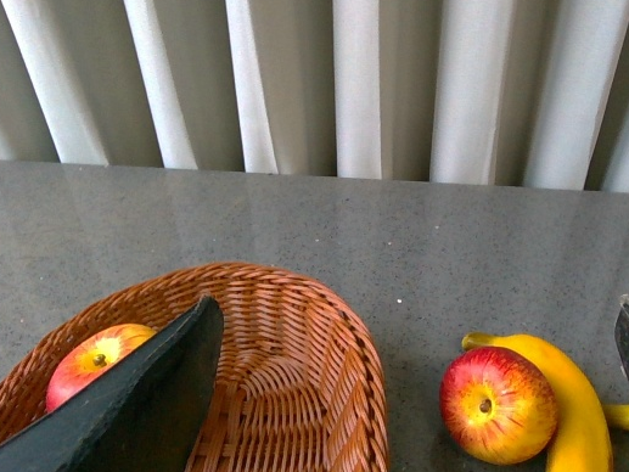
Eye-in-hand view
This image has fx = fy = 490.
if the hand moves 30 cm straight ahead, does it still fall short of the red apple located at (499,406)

no

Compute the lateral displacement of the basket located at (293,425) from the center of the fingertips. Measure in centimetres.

left: 6.2 cm

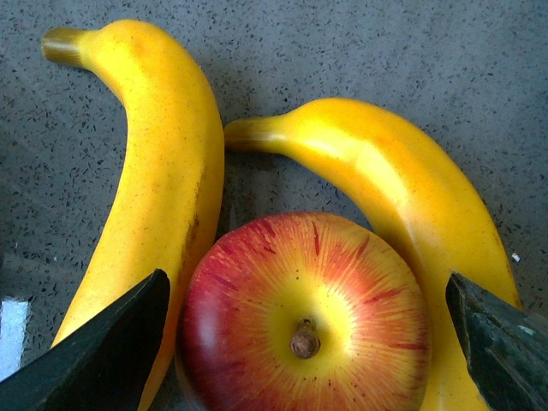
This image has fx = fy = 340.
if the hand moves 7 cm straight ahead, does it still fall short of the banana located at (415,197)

no

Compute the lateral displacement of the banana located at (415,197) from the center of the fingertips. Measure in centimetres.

right: 4.4 cm

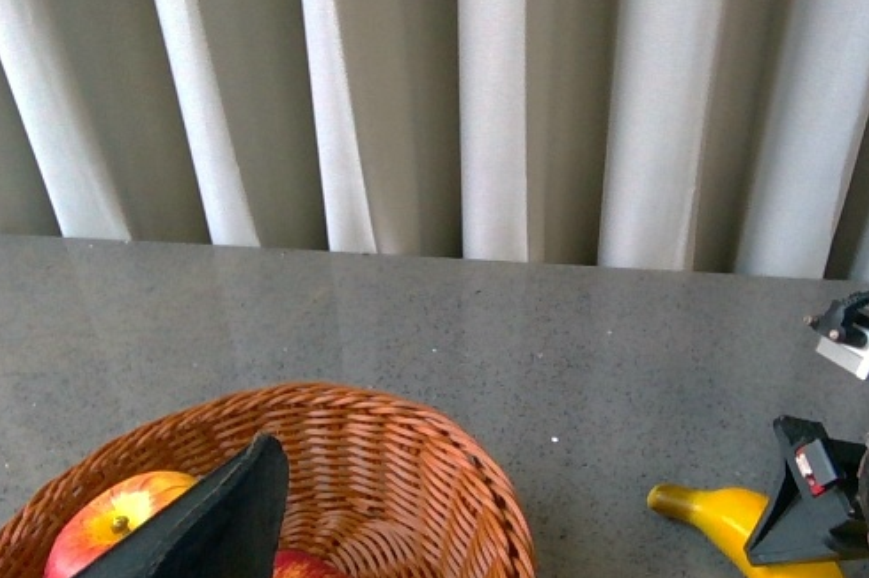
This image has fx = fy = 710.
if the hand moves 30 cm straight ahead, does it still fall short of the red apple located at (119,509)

no

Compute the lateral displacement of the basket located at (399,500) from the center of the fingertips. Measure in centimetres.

left: 6.5 cm

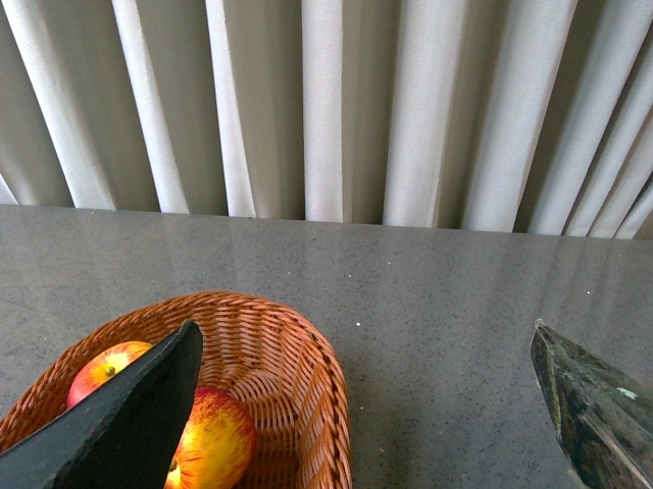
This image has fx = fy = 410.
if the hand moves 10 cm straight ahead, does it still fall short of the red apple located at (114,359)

yes

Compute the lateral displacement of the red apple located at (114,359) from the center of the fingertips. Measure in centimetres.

left: 17.5 cm

